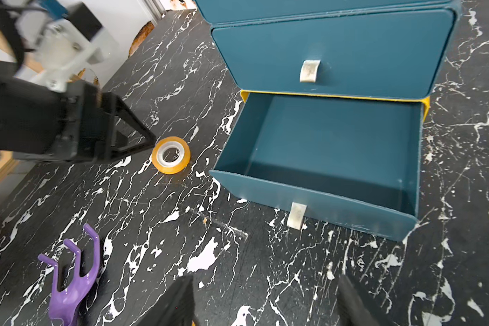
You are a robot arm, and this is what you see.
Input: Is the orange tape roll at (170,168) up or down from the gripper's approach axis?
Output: down
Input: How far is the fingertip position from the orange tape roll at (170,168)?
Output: 0.283 m
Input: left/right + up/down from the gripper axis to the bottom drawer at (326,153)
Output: right 0.070 m and down 0.039 m
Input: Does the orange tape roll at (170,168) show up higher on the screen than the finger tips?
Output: yes
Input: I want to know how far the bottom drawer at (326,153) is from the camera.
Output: 0.282 m
